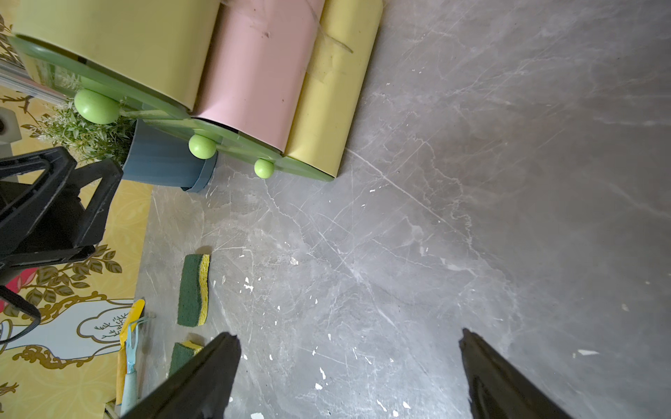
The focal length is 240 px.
Prompt: With x right, y up, z backward as the camera axes, give the position of the light green top knob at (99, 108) relative to the gripper's fingertips in inches.
Response: -6.8, 4.6, -2.8

Prompt: To reach the sponge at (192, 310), what x, y, z offset in inches should be added to the fingertip position? Axes are the camera's: x right, y up, z backward.
Response: -10.0, -4.2, -11.8

